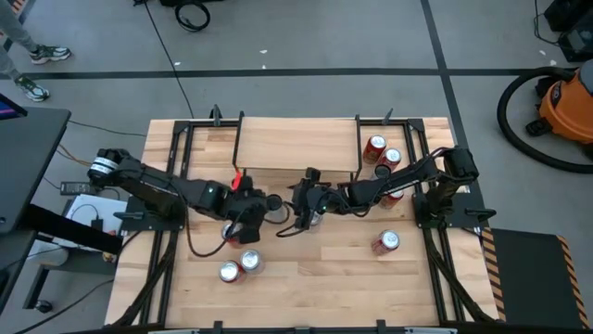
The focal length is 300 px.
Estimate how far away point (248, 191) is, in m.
0.85
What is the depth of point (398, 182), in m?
0.71
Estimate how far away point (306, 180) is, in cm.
87.2
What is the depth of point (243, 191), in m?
0.84
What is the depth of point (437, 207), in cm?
89.0
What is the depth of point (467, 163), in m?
0.67
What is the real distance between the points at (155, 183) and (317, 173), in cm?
43.7
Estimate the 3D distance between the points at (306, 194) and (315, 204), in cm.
7.6
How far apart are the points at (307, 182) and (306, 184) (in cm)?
0.8
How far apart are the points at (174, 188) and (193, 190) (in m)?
0.04
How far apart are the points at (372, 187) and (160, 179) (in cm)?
50.2
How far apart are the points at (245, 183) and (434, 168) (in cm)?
48.8
